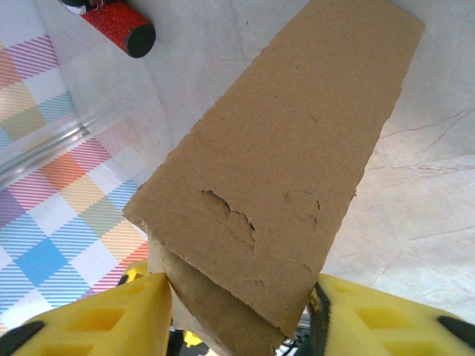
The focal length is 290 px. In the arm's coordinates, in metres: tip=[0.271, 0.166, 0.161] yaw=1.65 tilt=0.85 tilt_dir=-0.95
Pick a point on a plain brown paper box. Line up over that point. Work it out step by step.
Plain brown paper box: pixel (241, 211)
Going straight down, the gripper lands at: (422, 92)
Gap right in the picture ≈ -0.009 m
Gap up in the picture ≈ 0.021 m (measured in the arm's xy plane; from this camera angle, the point appears below the landing spot)
Picture right, in the arm's axes = (cos(yaw), sin(yaw)) = (cos(1.65), sin(1.65)) = (-0.079, 0.997)
Picture up, in the arm's axes = (-sin(yaw), cos(yaw)) = (-0.997, -0.079)
Move = gap right × picture right + gap up × picture up = -0.009 × (-0.079, 0.997) + 0.021 × (-0.997, -0.079) = (-0.020, -0.011) m
Target = tip + move = (0.271, 0.166) + (-0.020, -0.011) = (0.251, 0.155) m
Length of the move = √((-0.020)² + (-0.011)²) = 0.023 m
Lined up before moving (within 0.02 m)? 0.023 ≥ 0.02, so no
